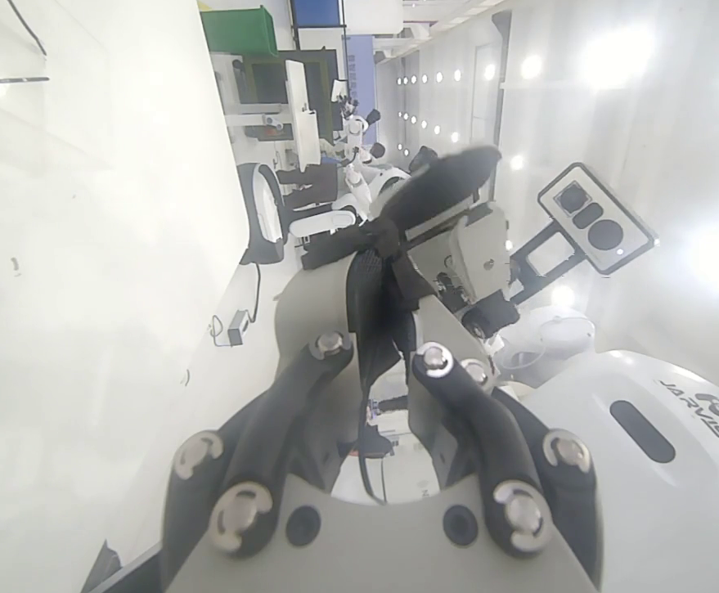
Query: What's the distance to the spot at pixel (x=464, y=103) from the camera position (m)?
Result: Roughly 6.47 m.
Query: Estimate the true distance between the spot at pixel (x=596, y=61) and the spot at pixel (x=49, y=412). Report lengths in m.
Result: Roughly 6.07 m.
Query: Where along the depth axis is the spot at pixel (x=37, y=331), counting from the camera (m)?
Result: Roughly 0.26 m.
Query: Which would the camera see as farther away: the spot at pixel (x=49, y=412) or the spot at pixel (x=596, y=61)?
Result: The spot at pixel (x=596, y=61).
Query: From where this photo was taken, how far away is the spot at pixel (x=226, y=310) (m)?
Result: Roughly 2.53 m.
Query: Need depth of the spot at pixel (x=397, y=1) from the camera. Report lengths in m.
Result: Roughly 5.57 m.
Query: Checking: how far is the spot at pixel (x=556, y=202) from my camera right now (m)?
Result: Roughly 0.22 m.
